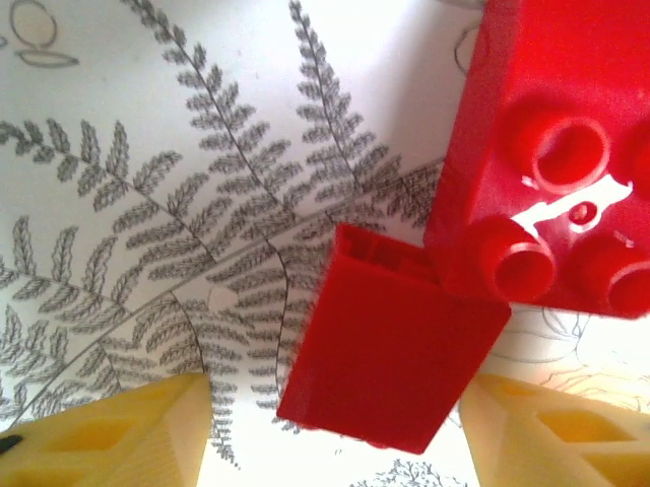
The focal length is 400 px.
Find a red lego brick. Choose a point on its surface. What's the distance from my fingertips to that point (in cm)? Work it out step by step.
Where the fingertips would meet: at (336, 388), depth ≈ 9.4 cm
Red lego brick: at (393, 347), depth ≈ 6.9 cm
Forward = object depth - fingertip depth = 6.9 - 9.4 = -2.5 cm
Right of the fingertips ≈ 1.0 cm
Down from the fingertips ≈ -1.6 cm
Total distance = sqrt(forward^2 + right^2 + down^2) = sqrt((-2.5)^2 + 1.0^2 + (-1.6)^2) = 3.1 cm
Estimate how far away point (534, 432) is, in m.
0.06
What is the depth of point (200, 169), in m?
0.07
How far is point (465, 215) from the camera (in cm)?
5.6
